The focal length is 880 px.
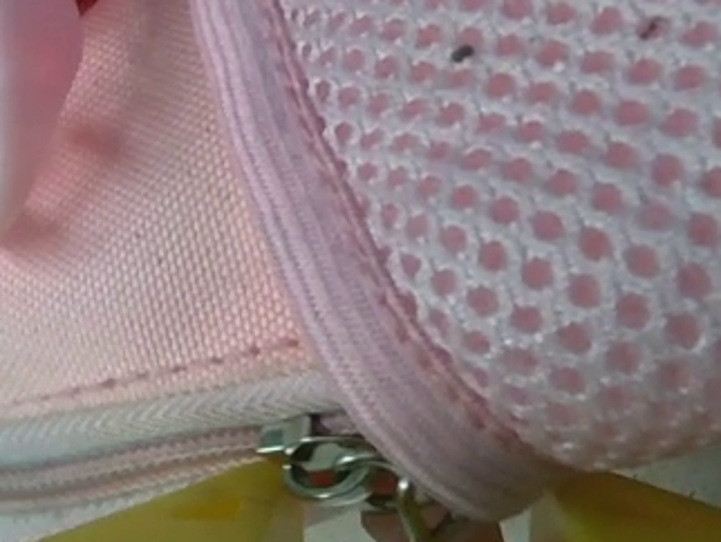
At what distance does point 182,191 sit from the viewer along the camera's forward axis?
0.096 metres

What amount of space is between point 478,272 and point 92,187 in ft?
0.164

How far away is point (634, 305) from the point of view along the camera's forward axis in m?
0.070

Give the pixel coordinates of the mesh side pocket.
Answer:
(693, 36)

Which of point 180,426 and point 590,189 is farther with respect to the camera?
point 180,426

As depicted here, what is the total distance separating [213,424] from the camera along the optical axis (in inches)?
3.93

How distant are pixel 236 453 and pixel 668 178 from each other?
59 mm

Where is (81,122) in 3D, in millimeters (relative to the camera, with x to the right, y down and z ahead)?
(-33, -18, 103)

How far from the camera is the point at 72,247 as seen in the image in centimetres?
10.3

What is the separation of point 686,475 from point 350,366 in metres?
0.166

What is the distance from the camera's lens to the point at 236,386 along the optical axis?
0.315 ft

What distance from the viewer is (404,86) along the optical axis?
3.18 inches

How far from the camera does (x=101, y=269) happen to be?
0.101 meters

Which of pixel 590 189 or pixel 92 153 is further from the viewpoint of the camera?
pixel 92 153

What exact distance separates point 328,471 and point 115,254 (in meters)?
0.034

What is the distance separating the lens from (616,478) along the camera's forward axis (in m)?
0.085

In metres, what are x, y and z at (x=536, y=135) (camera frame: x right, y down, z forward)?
(0.015, -0.012, 0.074)
